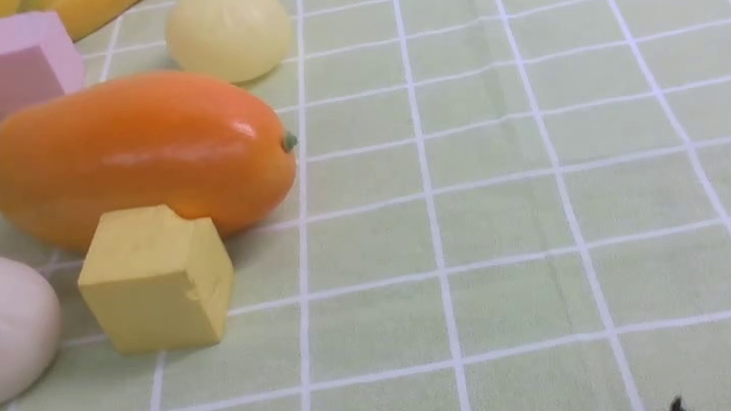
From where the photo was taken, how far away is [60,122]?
0.347 m

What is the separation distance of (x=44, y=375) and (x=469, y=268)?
152 mm

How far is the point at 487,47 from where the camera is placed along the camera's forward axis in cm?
42.3

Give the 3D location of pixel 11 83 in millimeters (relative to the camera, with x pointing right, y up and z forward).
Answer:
(-158, 54, 431)

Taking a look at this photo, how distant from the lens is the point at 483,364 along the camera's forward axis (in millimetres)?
290

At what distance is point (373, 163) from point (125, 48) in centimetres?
17.6

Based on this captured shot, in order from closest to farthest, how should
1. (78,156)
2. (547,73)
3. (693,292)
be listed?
(693,292) < (78,156) < (547,73)

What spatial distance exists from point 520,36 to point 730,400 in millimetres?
212

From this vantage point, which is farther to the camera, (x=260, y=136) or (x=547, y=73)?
(x=547, y=73)

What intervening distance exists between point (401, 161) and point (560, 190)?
2.66 inches

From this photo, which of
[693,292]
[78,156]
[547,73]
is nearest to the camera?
[693,292]

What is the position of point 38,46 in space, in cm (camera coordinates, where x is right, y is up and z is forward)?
(-14.4, 7.0, 42.4)

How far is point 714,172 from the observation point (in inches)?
13.08

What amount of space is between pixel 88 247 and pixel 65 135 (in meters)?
0.042

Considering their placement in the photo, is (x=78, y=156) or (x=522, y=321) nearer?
(x=522, y=321)

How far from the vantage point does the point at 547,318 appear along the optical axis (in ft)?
0.977

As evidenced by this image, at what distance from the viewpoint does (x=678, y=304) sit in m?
0.292

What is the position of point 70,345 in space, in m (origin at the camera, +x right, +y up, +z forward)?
(-0.104, -0.050, 0.333)

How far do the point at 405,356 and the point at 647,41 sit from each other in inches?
7.50

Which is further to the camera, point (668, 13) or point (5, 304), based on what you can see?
point (668, 13)

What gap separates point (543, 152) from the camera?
359mm

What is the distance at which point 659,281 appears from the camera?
30.0cm

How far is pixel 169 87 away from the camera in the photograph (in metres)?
0.342
